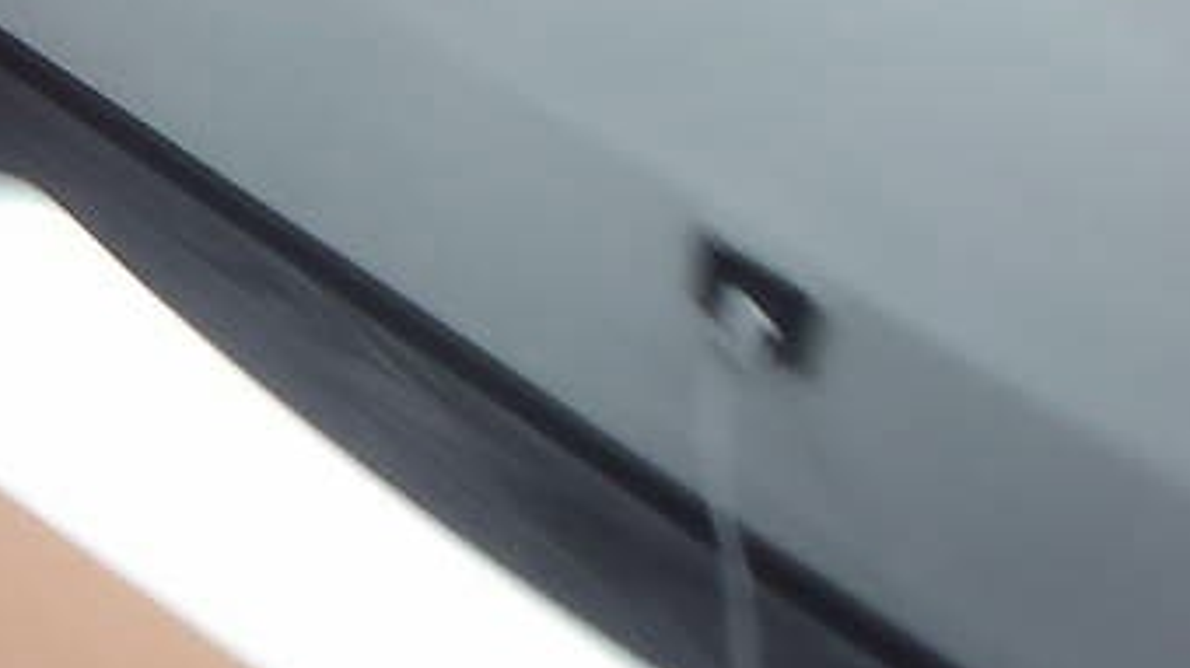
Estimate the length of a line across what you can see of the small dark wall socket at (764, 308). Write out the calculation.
Real size ~ 9.5 cm
Edge pixels: (694, 265), (816, 341)
Size in the image = sqrt((816 - 694)**2 + (341 - 265)**2) = 144 px
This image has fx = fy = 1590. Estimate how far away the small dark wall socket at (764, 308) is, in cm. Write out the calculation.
Depth = focal length * real size / size in the image = 1590 * 9.5 / 144 = 104.9 cm
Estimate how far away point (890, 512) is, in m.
1.121
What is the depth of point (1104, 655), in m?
1.074
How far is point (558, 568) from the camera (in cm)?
132.0
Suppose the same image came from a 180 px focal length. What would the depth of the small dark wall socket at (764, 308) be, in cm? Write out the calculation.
Depth = focal length * real size / size in the image = 180 * 9.5 / 144 = 11.9 cm
